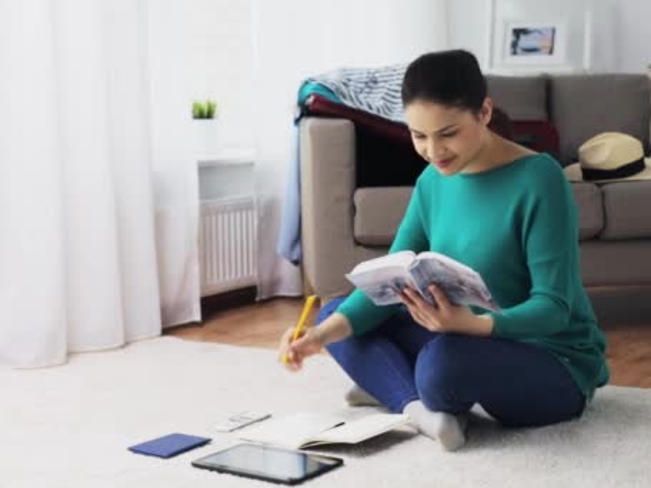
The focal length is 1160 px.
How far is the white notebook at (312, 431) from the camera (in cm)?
207.4
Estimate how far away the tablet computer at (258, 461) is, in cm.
193.6
